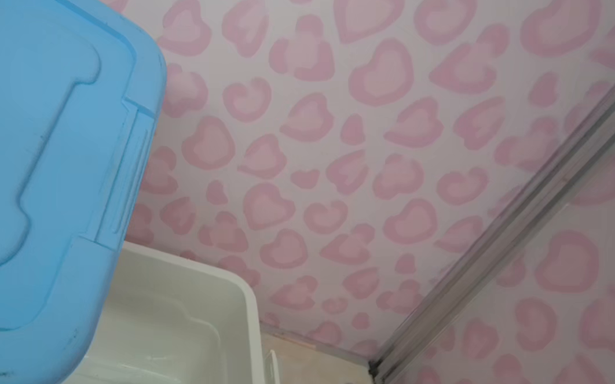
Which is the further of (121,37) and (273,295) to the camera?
(273,295)

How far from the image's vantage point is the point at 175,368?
0.470 m

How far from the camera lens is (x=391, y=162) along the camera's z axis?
54.7 cm

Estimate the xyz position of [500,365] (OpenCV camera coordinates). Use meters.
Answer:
(0.233, 0.208, 0.579)

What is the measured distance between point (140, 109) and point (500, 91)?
1.410 feet

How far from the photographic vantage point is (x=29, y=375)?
0.134m

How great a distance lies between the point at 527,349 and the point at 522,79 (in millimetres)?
300

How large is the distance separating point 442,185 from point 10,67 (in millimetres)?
513

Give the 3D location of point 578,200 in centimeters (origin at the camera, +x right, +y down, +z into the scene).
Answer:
(30.6, 0.9, 56.2)

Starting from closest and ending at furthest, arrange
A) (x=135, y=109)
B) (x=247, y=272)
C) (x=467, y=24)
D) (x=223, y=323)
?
(x=135, y=109)
(x=223, y=323)
(x=467, y=24)
(x=247, y=272)

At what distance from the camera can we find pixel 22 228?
0.509 ft

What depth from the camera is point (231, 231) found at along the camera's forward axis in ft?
1.872

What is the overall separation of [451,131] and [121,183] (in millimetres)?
433

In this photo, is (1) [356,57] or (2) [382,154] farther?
(2) [382,154]

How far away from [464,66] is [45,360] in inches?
19.38

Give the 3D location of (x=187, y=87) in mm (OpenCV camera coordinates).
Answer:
(-149, -122, 464)

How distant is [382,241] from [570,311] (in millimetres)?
208

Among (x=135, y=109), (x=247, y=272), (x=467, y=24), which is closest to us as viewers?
(x=135, y=109)

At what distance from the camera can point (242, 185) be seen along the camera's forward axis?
0.537m

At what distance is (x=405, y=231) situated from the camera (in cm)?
60.2

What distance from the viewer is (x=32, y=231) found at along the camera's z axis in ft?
0.518

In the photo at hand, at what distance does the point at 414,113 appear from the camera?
0.518 m

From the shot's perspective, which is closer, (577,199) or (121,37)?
(121,37)
